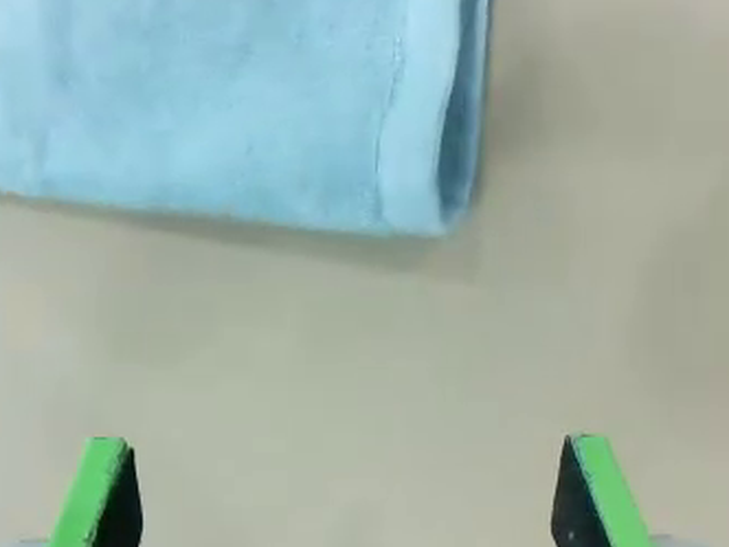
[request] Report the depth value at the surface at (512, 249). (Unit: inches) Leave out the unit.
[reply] 10.3
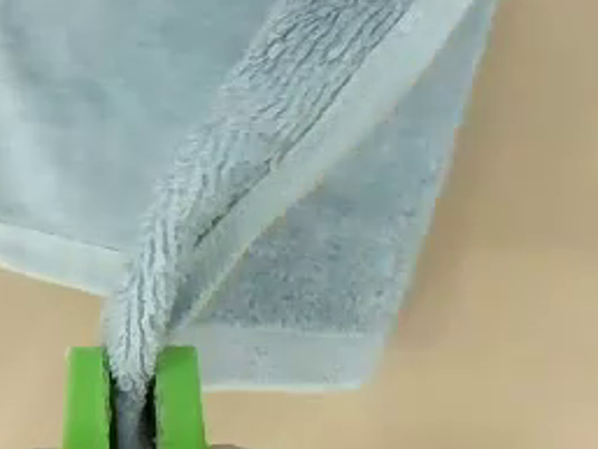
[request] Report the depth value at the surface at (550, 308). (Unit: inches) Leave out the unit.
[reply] 10.9
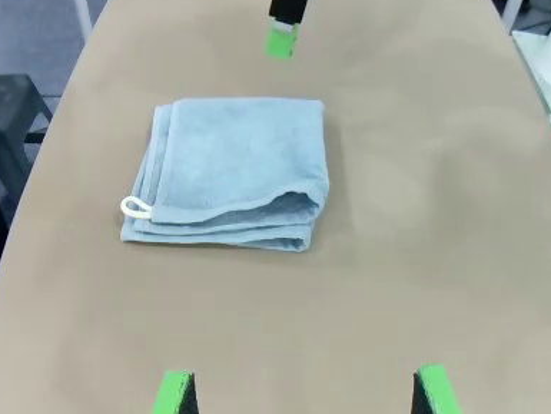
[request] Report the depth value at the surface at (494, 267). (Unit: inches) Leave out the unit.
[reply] 17.8
